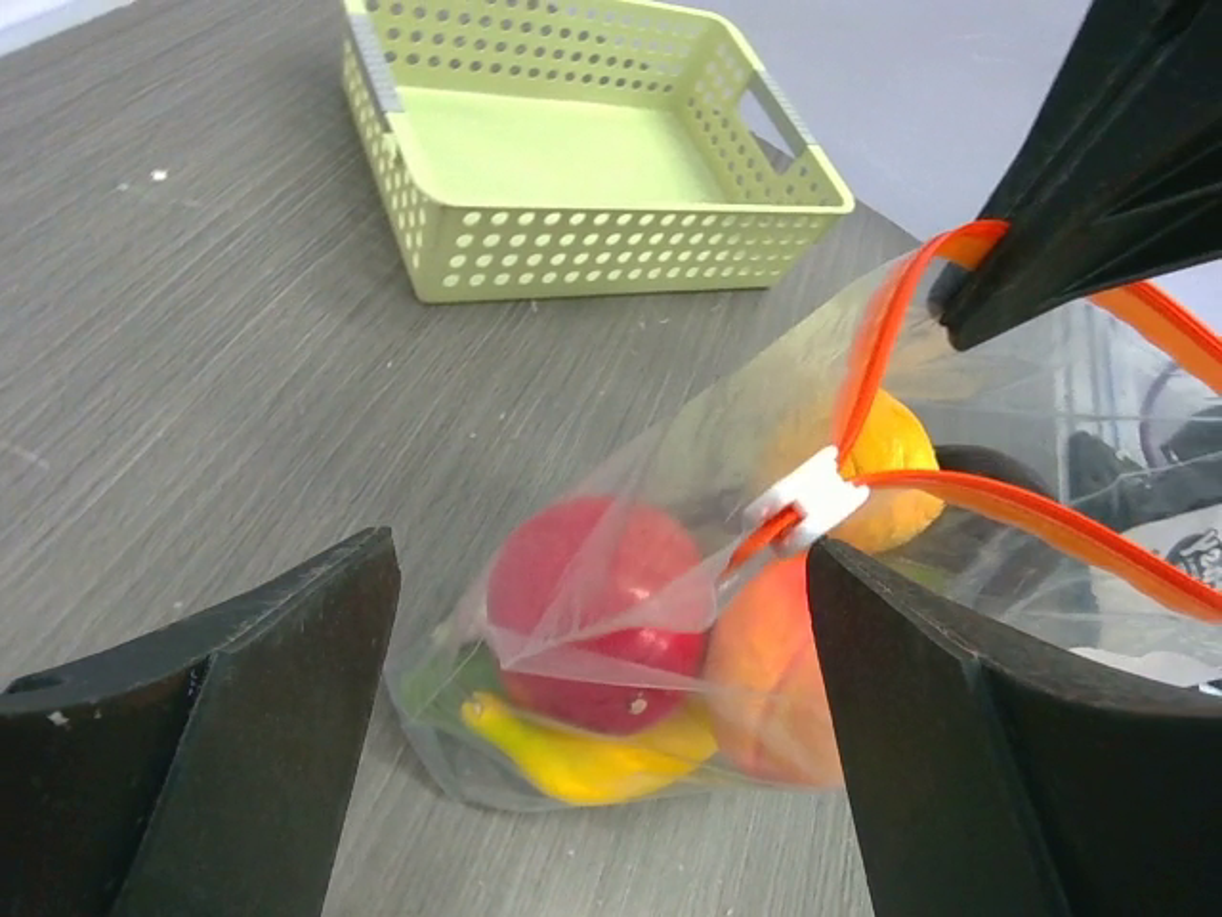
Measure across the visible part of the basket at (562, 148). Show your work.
Physical span ≈ 29.7 cm
Edges: (367, 151), (821, 151)
Apparent span = 821 - 367 = 454 px
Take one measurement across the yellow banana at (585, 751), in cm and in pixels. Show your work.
Physical span ≈ 7.3 cm
Edges: (497, 747), (709, 757)
Apparent span = √((709 - 497)² + (757 - 747)²) = 212 px
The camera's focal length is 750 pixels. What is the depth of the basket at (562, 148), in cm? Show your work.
Depth = focal length × physical span / apparent span = 750 × 29.7 / 454 = 49.1 cm
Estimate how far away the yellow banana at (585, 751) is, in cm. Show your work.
Depth = focal length × physical span / apparent span = 750 × 7.3 / 212 = 25.8 cm
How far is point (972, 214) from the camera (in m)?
0.711
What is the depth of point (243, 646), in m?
0.089
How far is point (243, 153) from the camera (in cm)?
42.8
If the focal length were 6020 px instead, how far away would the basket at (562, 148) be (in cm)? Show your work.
Depth = focal length × physical span / apparent span = 6020 × 29.7 / 454 = 393.8 cm
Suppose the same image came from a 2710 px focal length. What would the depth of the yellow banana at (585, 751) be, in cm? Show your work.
Depth = focal length × physical span / apparent span = 2710 × 7.3 / 212 = 93.3 cm
